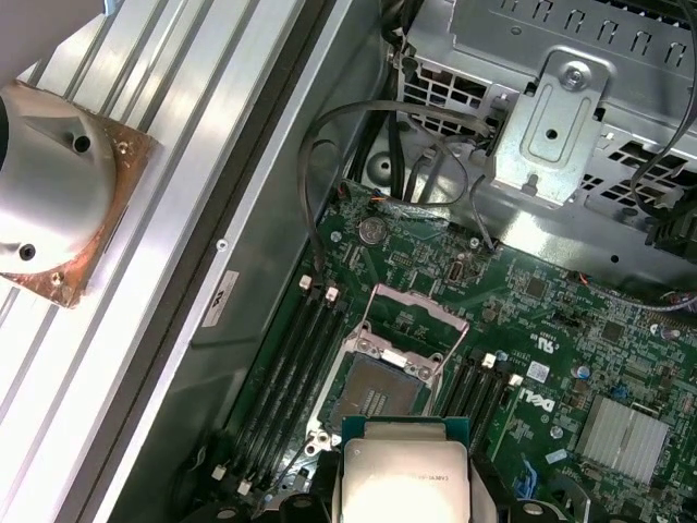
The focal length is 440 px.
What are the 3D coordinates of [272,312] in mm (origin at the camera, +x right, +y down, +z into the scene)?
(-55, 33, 314)

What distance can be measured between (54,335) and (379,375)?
0.271 m

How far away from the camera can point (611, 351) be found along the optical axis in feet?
0.970

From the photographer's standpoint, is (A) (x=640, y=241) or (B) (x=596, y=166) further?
(A) (x=640, y=241)

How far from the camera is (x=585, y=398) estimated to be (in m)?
0.293

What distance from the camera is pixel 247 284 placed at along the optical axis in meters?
0.242

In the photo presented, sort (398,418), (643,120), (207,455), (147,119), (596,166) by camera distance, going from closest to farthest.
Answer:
(398,418), (643,120), (596,166), (207,455), (147,119)

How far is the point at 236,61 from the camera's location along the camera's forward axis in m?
0.375

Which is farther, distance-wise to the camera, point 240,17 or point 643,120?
point 240,17

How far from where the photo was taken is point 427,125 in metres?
0.332

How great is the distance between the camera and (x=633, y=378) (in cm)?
29.2

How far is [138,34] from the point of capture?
15.22 inches

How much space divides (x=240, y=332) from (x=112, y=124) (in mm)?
234

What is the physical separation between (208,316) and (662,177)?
275 mm

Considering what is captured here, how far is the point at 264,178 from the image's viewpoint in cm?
17.7

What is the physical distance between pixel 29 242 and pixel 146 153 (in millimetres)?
111

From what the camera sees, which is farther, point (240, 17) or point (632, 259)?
point (240, 17)

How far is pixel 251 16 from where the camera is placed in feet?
1.246

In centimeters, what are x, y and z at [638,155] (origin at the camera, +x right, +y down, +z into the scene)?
(16.9, -6.5, 25.1)

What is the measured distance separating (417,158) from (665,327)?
8.39 inches

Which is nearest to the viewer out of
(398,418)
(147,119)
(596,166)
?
(398,418)

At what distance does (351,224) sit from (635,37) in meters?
0.204

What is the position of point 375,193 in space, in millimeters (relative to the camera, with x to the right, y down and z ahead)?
(19, -52, 310)
